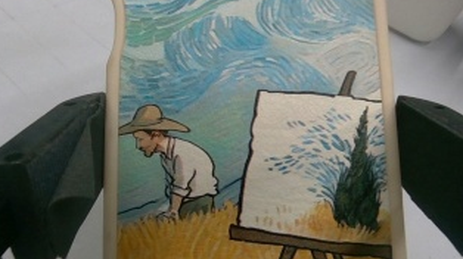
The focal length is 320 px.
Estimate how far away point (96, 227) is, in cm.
13.8
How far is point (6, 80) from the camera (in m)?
0.188
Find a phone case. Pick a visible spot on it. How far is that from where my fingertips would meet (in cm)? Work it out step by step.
Where the fingertips would meet: pixel (248, 117), depth ≈ 10.8 cm
Phone case: pixel (254, 220), depth ≈ 7.7 cm
Forward = object depth - fingertip depth = 7.7 - 10.8 = -3.1 cm
Right of the fingertips ≈ 0.0 cm
Down from the fingertips ≈ 2.6 cm
Straight-line distance = √(forward² + right² + down²) = √((-3.1)² + 0.0² + 2.6²) = 4.0 cm
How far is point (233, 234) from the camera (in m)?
0.076
